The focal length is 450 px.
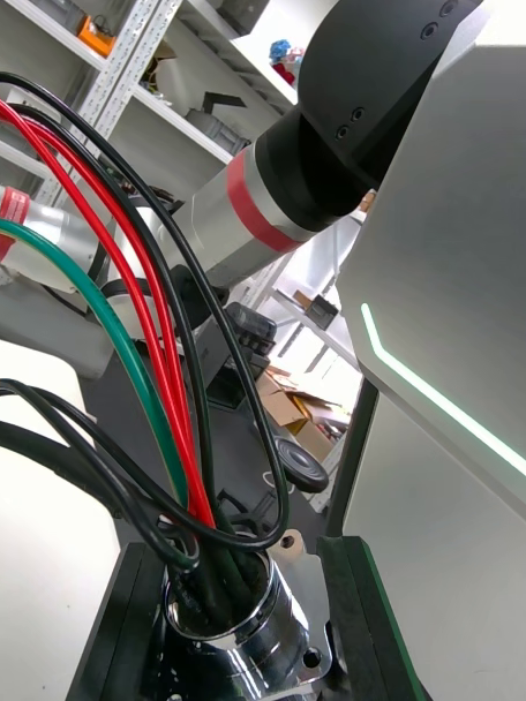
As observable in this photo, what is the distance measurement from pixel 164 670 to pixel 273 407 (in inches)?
123.44

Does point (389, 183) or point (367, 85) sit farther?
point (367, 85)

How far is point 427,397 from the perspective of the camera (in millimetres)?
159

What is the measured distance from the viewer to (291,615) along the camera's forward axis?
0.090 metres

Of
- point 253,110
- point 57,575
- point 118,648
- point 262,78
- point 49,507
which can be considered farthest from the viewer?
point 253,110

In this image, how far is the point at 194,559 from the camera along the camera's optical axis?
3.42 inches

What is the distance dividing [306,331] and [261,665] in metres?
3.408

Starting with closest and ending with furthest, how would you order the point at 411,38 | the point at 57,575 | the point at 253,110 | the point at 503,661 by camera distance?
the point at 503,661 < the point at 411,38 < the point at 57,575 < the point at 253,110

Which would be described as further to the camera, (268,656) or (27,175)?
(27,175)

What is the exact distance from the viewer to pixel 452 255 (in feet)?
0.502

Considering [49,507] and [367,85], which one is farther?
[49,507]

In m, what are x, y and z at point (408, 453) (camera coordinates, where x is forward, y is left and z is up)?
(0.178, -0.057, -0.040)

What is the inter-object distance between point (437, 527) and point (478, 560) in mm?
17

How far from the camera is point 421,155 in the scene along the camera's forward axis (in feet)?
0.534

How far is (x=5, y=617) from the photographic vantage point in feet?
1.461

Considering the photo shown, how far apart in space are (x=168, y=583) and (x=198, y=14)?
8.286ft

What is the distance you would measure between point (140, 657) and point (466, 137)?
168 millimetres

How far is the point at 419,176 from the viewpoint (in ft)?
0.537

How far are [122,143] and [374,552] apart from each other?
2904 millimetres

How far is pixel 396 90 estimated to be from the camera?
0.237 metres

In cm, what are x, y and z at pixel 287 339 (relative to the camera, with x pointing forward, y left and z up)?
(342.8, -18.6, 8.3)

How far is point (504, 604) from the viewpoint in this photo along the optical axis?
147 mm

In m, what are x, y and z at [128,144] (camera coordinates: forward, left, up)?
(2.648, 0.796, 1.222)
